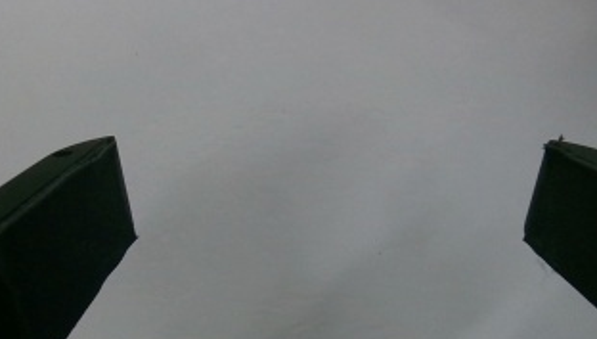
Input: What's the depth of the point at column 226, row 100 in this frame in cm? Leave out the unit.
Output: 21.9
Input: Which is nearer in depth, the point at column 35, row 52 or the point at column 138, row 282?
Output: point at column 138, row 282
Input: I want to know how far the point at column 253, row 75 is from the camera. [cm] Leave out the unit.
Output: 22.7
